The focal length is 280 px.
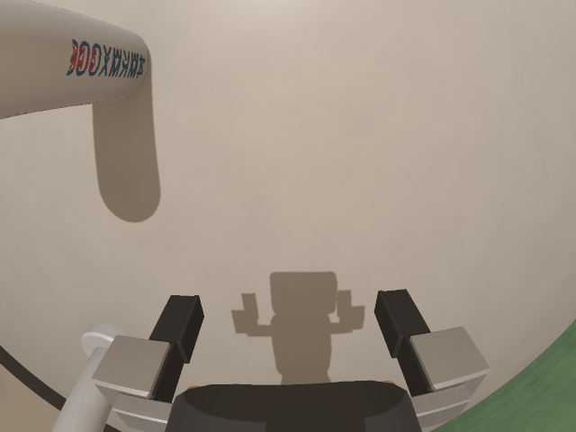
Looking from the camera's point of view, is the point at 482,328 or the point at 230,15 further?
the point at 482,328

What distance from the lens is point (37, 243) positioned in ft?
0.693

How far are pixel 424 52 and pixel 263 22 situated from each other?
112 millimetres

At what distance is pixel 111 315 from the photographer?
247mm

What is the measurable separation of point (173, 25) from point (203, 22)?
22mm

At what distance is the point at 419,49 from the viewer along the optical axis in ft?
0.507

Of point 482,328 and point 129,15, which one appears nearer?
point 129,15

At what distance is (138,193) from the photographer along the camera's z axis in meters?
0.194

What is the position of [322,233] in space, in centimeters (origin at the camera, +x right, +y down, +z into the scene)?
(2.6, 1.3, 21.0)

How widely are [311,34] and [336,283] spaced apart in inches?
7.59

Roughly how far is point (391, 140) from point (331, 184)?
0.054 metres

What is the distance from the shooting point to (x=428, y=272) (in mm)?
228

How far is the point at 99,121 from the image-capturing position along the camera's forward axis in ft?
0.555

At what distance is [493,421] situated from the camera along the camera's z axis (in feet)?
1.046

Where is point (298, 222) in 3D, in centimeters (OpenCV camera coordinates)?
(0.8, 0.5, 20.6)

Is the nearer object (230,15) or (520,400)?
(230,15)

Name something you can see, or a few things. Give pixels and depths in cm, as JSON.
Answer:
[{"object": "can", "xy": [64, 59], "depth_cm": 7.6}]

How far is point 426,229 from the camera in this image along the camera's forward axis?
21.1 centimetres
